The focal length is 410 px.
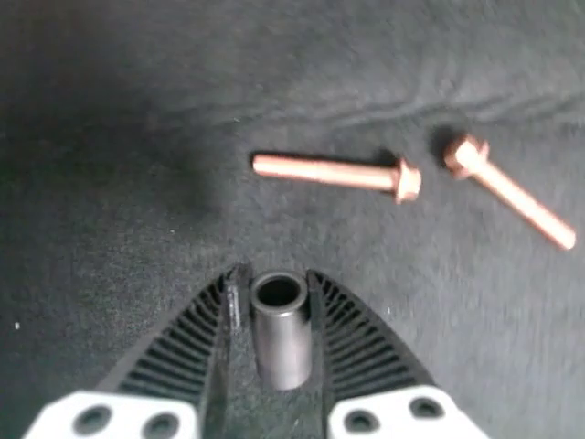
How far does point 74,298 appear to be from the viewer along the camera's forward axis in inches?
8.39

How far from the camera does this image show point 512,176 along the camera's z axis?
0.676 ft

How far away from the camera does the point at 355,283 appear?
0.212m

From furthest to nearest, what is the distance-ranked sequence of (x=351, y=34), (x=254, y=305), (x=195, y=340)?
(x=351, y=34) → (x=254, y=305) → (x=195, y=340)

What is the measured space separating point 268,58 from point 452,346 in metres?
0.172

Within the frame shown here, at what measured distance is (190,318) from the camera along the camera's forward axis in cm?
10.6

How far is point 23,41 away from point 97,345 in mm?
154

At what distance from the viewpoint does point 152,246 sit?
0.210 metres

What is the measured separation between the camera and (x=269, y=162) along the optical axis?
7.91 inches

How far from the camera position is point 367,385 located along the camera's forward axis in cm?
8.5

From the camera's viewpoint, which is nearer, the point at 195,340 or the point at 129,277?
the point at 195,340

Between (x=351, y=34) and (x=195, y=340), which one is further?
(x=351, y=34)

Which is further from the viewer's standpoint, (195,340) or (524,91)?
(524,91)

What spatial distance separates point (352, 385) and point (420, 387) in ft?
0.044

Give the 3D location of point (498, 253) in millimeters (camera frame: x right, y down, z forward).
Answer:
(107, 20, 211)

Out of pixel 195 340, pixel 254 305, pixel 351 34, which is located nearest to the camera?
pixel 195 340

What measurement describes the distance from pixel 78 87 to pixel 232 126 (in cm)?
7.6

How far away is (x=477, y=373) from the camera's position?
21.8 cm

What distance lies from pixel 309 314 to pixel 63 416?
71 millimetres

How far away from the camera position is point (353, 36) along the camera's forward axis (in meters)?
0.196

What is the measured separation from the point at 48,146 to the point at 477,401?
0.833 feet

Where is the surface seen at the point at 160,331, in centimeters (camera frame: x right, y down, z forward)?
(-3.0, 2.8, 9.8)

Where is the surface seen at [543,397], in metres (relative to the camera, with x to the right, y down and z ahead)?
(0.136, 0.098, 0.220)
